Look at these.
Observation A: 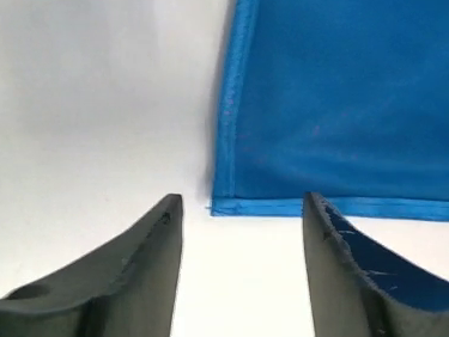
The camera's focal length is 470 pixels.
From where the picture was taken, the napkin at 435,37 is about 195 millimetres away.
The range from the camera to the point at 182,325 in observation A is 229 millimetres.
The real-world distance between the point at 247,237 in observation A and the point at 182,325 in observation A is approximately 55 millimetres.
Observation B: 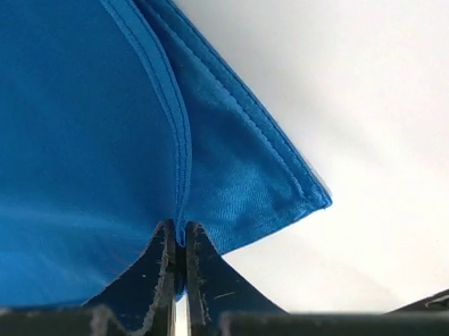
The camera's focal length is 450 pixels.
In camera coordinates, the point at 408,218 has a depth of 190 millimetres.
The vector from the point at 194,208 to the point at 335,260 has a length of 75 millimetres.
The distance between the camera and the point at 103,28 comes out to 150 millimetres.
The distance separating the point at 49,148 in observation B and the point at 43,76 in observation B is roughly 33 millimetres.
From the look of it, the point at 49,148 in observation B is 182 millimetres from the camera.
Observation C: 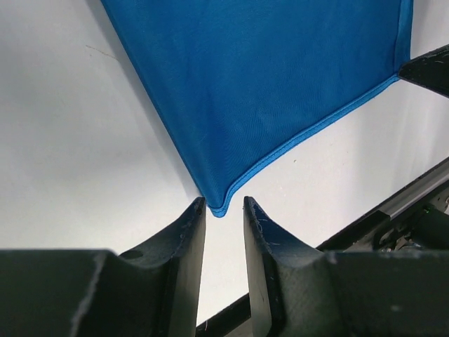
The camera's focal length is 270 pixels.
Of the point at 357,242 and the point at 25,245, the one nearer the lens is the point at 25,245.
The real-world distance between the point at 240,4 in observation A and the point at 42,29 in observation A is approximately 73 millimetres.
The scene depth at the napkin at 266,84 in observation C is 194 millimetres.
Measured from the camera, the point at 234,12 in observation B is 148 millimetres away.
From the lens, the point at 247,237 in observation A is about 217 millimetres away.
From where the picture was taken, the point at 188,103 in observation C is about 170 millimetres away.
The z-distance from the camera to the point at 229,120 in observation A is 193 millimetres.
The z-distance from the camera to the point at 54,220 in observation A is 196 millimetres.
